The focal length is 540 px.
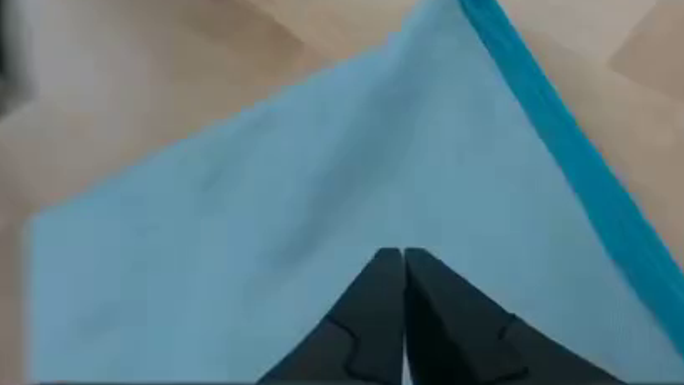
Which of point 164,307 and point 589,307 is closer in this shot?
point 589,307

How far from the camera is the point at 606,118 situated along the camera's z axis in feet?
0.567

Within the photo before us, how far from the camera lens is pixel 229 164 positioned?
217 mm

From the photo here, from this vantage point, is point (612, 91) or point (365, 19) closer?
point (612, 91)

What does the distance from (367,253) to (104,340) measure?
0.341ft

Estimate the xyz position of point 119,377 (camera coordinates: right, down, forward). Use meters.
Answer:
(-0.078, 0.065, 0.194)

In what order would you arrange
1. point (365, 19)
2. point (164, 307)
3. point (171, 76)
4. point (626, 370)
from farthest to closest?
point (171, 76)
point (365, 19)
point (164, 307)
point (626, 370)

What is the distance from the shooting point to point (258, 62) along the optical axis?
0.236 metres

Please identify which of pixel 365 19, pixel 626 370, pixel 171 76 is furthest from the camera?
pixel 171 76

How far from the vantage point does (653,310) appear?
5.76 inches

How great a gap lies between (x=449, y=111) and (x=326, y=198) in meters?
0.054

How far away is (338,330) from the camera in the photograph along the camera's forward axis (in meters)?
0.071

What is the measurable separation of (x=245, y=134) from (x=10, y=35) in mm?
87

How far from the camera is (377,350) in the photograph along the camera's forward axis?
0.066 m

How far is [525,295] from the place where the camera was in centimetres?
15.9

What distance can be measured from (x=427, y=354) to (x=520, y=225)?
0.315 ft

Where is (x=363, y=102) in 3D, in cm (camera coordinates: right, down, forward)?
(0.8, -3.4, 20.8)

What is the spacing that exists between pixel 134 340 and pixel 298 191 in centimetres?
7.9

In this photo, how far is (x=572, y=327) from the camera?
5.98 inches

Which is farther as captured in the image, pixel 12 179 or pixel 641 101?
pixel 12 179

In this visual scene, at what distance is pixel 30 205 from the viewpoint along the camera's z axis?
9.70 inches

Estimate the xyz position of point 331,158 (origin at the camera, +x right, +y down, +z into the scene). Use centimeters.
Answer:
(-0.4, -1.3, 20.2)

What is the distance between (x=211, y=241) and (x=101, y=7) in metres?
0.168
